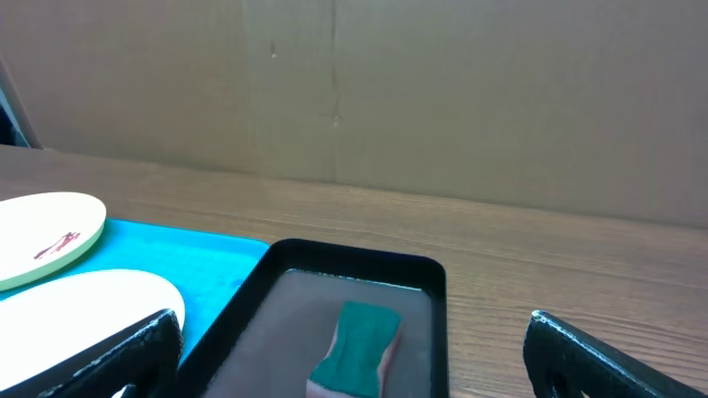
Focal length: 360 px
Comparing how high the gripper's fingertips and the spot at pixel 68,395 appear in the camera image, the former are higher.
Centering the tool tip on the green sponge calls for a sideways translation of 0.003 m to the left.
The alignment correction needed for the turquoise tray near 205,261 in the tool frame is 0.175 m to the left and 0.175 m down.
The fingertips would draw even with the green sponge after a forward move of 0.111 m.
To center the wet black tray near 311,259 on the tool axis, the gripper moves 0.046 m to the left and 0.161 m down.
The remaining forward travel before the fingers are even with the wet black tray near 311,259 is 0.268 m.
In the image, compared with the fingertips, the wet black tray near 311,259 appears higher.
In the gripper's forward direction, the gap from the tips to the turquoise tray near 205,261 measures 0.283 m.
